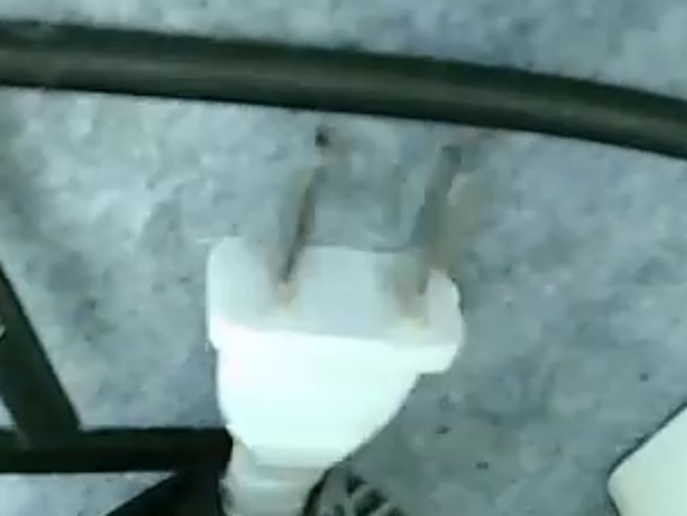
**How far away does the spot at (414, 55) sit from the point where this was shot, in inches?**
3

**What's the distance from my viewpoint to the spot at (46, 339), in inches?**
4

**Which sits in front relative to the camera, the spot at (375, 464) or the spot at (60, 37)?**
spot at (60, 37)

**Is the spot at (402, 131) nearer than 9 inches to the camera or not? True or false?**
True

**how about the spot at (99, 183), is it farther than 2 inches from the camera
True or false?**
True

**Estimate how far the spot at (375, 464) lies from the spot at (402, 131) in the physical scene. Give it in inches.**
2

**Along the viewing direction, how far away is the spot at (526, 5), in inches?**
3

